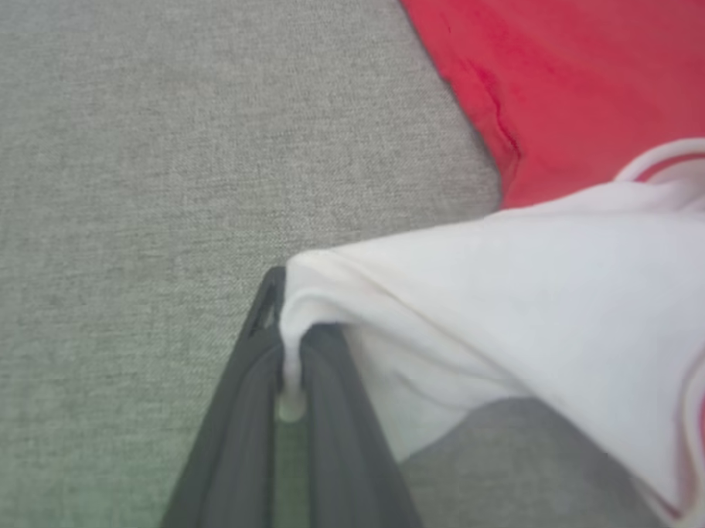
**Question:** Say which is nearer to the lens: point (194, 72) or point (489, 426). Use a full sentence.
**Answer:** Comparing how far point (194, 72) and point (489, 426) are from the camera, the nearer is point (489, 426).

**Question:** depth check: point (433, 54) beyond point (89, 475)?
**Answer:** Yes.

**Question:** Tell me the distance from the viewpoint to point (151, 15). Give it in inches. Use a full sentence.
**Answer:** Point (151, 15) sits 6 inches from the camera.

